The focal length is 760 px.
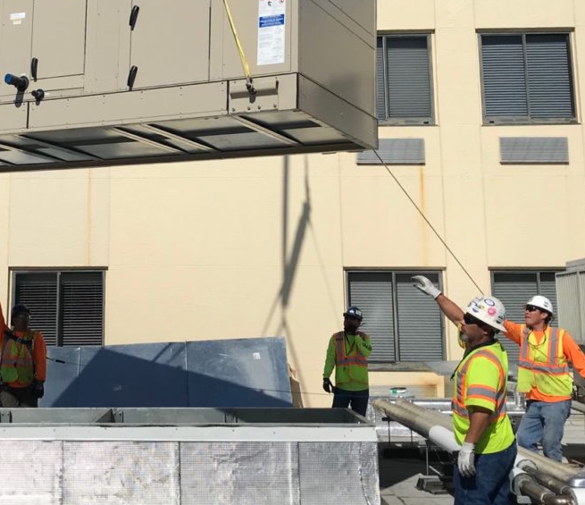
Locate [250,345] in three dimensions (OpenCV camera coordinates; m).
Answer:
(-0.64, 1.39, 11.55)

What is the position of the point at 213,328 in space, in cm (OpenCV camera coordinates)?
(-127, 120, 1217)

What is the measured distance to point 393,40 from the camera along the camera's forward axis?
12.6 m

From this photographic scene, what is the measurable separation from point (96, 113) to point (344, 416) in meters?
3.85

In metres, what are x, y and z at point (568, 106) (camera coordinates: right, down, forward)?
(4.58, -2.42, 12.62)

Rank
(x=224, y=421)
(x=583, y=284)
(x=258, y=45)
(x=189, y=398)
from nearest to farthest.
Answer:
(x=258, y=45) → (x=224, y=421) → (x=583, y=284) → (x=189, y=398)

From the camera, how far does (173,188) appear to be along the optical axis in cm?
1233

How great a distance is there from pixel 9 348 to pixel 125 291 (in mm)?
4064

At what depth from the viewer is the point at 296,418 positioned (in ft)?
25.2

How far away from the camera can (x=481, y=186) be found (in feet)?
40.3

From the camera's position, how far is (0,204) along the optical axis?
40.6 feet

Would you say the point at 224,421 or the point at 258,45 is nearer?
the point at 258,45

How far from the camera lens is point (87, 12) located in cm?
548

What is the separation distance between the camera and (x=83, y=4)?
18.0 feet

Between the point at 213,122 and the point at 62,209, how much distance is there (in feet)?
25.4

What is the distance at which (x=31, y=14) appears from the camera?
5627 mm

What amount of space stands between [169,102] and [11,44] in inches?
59.4

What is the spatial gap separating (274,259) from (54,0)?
7.12 metres

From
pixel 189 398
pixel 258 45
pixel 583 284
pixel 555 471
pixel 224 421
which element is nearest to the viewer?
pixel 258 45

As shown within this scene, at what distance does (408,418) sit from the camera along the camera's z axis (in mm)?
7813

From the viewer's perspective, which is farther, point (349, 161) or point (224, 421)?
point (349, 161)

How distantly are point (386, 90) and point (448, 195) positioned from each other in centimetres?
202

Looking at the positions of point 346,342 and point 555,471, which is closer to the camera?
point 555,471
